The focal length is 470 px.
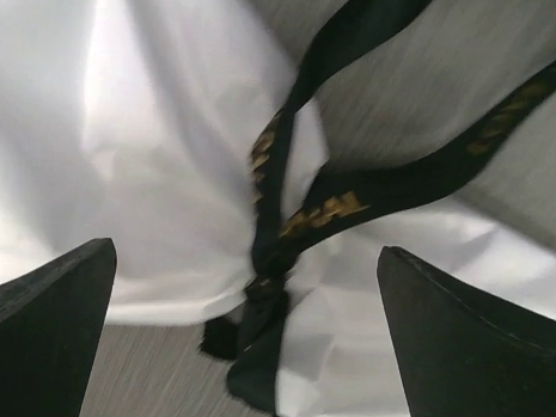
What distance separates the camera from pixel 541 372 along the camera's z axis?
0.069 metres

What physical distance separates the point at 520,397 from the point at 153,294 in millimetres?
168

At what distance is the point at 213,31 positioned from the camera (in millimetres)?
199

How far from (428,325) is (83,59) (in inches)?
7.37

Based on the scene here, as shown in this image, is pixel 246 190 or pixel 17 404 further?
pixel 246 190

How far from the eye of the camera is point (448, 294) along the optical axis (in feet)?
0.331

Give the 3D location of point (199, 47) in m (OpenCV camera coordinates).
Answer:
(-0.035, -0.070, 0.201)

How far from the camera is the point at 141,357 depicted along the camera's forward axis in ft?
0.918

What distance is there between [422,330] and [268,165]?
0.327 ft

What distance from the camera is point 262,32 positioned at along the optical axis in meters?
0.201

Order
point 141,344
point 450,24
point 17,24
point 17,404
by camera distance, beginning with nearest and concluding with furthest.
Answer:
point 17,404
point 450,24
point 17,24
point 141,344

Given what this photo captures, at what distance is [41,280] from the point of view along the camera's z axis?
0.105 metres

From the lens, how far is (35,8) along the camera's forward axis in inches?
8.06

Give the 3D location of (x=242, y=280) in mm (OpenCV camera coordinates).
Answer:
(-16, 32, 211)

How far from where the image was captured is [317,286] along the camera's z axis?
7.98 inches

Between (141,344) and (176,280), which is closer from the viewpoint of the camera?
(176,280)

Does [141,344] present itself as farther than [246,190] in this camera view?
Yes

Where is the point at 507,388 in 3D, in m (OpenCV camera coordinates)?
(0.037, 0.029, 0.077)

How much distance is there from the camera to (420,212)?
195 millimetres

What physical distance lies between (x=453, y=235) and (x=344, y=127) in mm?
65

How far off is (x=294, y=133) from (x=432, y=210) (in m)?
0.065

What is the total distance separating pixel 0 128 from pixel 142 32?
0.084 meters

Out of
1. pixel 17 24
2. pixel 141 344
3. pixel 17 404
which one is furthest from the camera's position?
pixel 141 344
